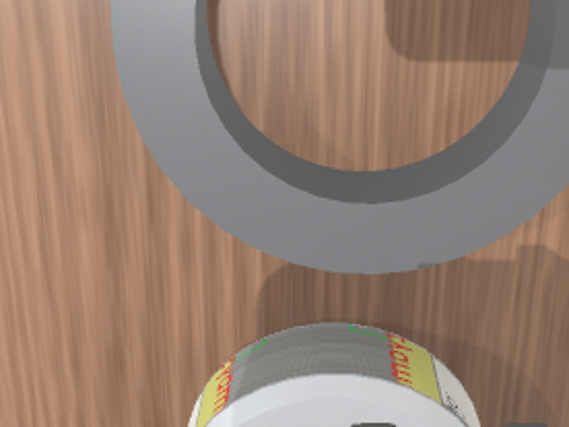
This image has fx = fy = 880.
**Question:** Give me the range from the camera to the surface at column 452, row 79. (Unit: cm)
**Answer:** About 21.7 cm.

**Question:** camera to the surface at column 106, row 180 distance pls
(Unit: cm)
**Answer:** About 22.9 cm.

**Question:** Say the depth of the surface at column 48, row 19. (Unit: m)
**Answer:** About 0.215 m.

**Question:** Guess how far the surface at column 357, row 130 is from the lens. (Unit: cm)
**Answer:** About 22.2 cm.

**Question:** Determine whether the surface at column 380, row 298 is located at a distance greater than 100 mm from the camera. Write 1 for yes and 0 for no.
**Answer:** 1

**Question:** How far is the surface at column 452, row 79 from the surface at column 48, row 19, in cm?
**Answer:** About 9.8 cm.

